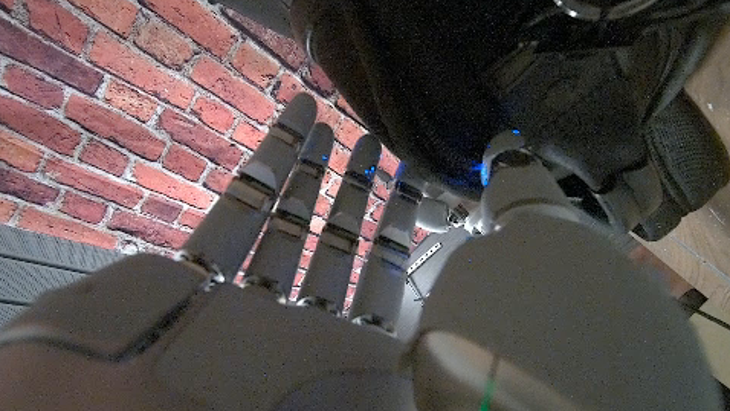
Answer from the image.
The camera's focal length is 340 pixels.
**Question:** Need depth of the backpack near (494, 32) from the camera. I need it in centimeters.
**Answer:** 13.3

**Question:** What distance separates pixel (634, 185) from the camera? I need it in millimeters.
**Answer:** 166

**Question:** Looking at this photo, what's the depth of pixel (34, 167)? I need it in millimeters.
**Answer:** 678

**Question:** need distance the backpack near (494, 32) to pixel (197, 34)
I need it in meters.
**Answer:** 0.692

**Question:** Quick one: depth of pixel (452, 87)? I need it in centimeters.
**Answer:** 13.9

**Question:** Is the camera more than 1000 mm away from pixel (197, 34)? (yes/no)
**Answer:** No.

